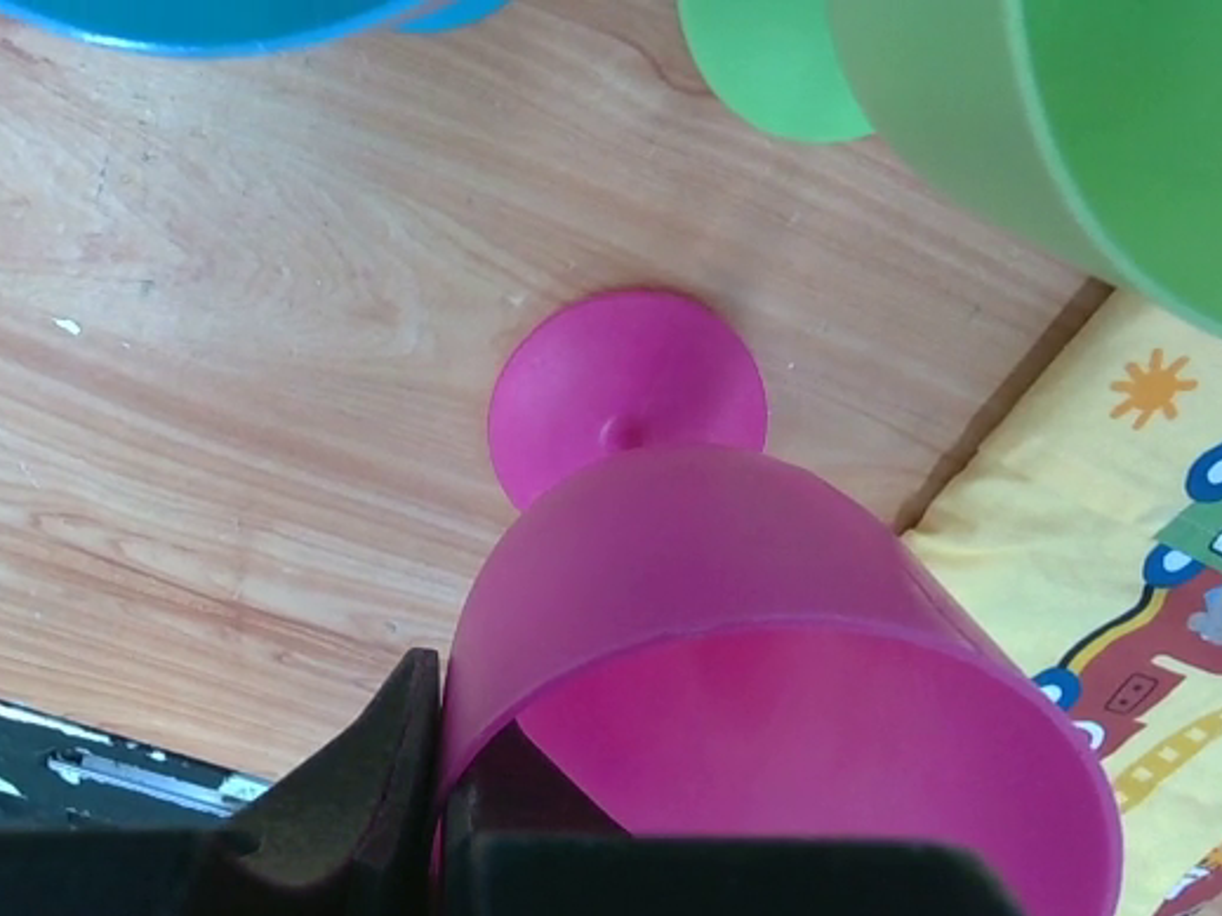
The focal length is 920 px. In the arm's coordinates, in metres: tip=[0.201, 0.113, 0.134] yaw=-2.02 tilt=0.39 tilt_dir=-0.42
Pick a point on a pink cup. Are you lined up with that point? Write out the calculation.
Pink cup: at (669, 582)
Going straight down, the gripper lands at: (471, 429)
Gap right in the image ≈ 0.028 m
Gap up in the image ≈ 0.037 m, ignoring height (the point only appears below the landing spot because of the viewpoint)
Image right, in the arm's axes = (cos(yaw), sin(yaw)) = (cos(-2.02), sin(-2.02)) = (-0.434, -0.901)
Image up, in the arm's axes = (-sin(yaw), cos(yaw)) = (0.901, -0.434)
Move = gap right × image right + gap up × image up = 0.028 × (-0.434, -0.901) + 0.037 × (0.901, -0.434) = (0.021, -0.041) m
New position = tip + move = (0.201, 0.113) + (0.021, -0.041) = (0.222, 0.072) m
Length of the move = √(0.021² + (-0.041)²) = 0.046 m
Lined up (within 0.02 m)? 0.046 ≥ 0.02, so no
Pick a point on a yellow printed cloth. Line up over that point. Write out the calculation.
Yellow printed cloth: at (1088, 540)
Going straight down, the gripper lands at: (471, 429)
Gap right in the image ≈ 0.171 m
Gap up in the image ≈ -0.024 m
Image right, in the arm's axes = (cos(yaw), sin(yaw)) = (cos(-2.02), sin(-2.02)) = (-0.434, -0.901)
Image up, in the arm's axes = (-sin(yaw), cos(yaw)) = (0.901, -0.434)
Move = gap right × image right + gap up × image up = 0.171 × (-0.434, -0.901) + (-0.024) × (0.901, -0.434) = (-0.096, -0.144) m
New position = tip + move = (0.201, 0.113) + (-0.096, -0.144) = (0.105, -0.031) m
Length of the move = √((-0.096)² + (-0.144)²) = 0.173 m
Already lined up (within 0.02 m)? 0.173 ≥ 0.02, so no
